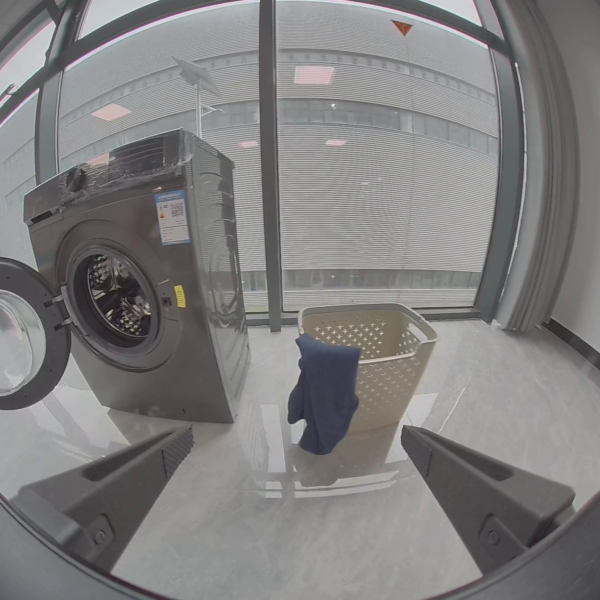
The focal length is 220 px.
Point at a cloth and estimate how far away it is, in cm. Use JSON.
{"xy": [323, 399], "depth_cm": 49.4}
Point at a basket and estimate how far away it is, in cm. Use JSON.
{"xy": [395, 340], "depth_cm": 76.0}
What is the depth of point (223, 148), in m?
0.919
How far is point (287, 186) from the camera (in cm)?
105.5
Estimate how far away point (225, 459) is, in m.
0.594
